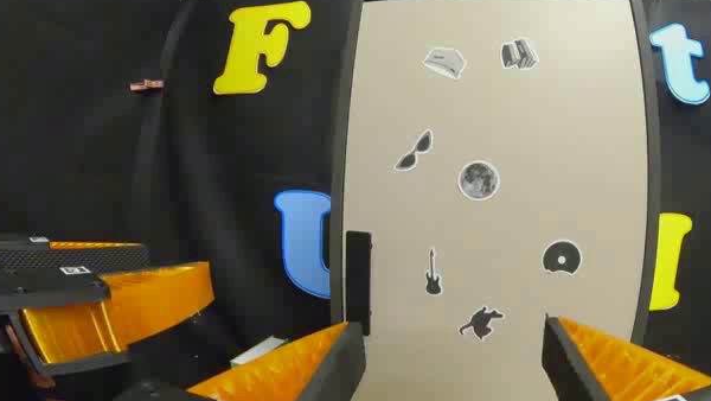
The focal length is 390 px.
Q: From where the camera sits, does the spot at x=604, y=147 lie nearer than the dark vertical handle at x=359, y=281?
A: Yep.
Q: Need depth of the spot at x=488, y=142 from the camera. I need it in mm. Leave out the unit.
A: 394
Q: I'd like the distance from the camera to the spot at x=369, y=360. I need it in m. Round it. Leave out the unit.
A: 0.45
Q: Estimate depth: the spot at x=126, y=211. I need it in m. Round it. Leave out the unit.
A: 1.02
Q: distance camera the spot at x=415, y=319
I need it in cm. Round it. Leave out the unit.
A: 43
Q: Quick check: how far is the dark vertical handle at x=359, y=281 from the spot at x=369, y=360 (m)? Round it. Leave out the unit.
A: 0.13
